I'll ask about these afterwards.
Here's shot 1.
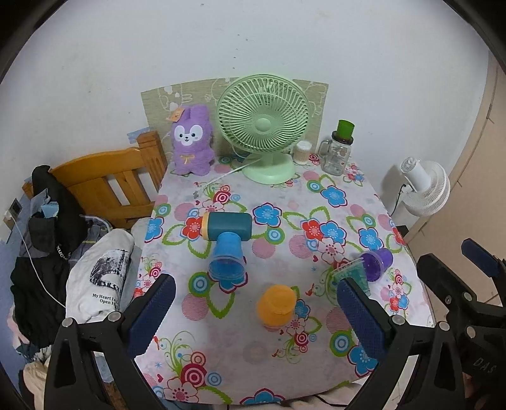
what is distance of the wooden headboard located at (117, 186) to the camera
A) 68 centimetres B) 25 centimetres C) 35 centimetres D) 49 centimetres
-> A
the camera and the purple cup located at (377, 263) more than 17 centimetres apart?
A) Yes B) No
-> A
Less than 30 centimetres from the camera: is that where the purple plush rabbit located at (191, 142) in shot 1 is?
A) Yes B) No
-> B
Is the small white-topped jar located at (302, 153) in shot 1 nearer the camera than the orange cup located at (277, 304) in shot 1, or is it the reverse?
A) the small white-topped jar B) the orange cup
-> B
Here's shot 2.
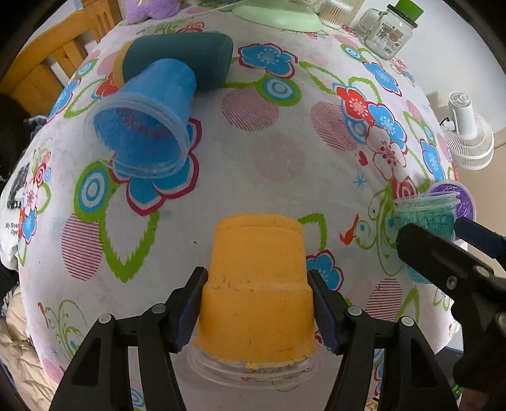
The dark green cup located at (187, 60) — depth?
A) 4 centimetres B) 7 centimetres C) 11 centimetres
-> C
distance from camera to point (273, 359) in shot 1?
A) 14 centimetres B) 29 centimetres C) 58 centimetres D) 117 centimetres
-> B
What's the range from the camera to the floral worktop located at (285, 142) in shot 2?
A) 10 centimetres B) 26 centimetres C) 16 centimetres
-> C
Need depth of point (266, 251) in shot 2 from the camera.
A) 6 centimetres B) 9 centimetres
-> B
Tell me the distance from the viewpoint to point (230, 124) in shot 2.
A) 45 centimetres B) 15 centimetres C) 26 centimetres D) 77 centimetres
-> B
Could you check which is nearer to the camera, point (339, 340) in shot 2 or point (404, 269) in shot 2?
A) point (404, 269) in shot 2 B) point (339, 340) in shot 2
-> B
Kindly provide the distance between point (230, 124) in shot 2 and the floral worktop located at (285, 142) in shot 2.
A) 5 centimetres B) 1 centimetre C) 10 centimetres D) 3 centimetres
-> A
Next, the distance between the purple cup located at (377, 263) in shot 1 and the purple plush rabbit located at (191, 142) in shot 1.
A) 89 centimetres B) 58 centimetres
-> B
